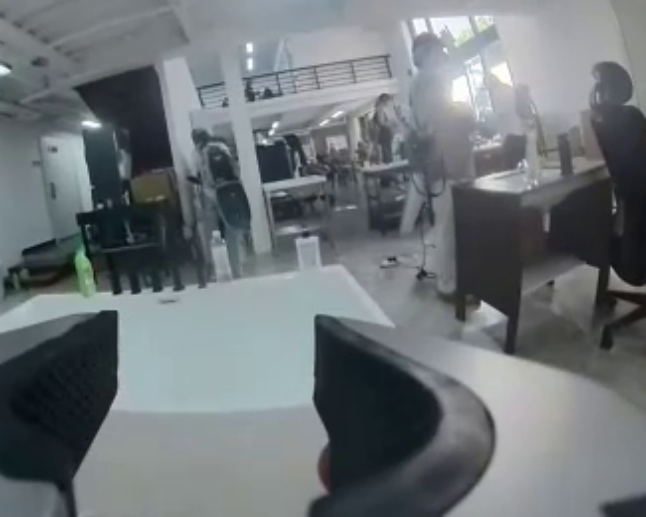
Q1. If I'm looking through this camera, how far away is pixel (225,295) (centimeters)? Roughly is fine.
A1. 114 cm

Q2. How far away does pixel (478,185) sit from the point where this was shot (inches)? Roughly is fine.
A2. 59 in

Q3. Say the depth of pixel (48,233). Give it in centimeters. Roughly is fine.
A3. 342 cm

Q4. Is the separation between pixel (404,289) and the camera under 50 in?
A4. No

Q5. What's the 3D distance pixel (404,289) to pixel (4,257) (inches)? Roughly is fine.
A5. 178 in

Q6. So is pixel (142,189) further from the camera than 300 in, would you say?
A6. No

